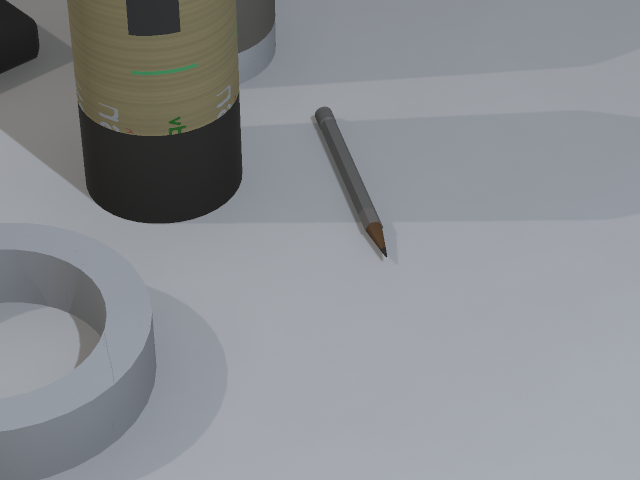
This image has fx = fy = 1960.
closest to lens, the pencil near 351,177 or the spot at pixel 44,414:
spot at pixel 44,414
spatial distance the spot at pixel 76,18 to the pencil near 351,177 (cm):
12
depth to the spot at pixel 432,286 (cm):
70
the spot at pixel 98,246 camera distance (cm):
68
depth reading for the spot at pixel 76,18 (cm):
69
the spot at pixel 109,38 distance from viewpoint (cm):
68
depth of the spot at pixel 21,279 (cm):
68
depth reading for the spot at pixel 175,85 (cm):
69
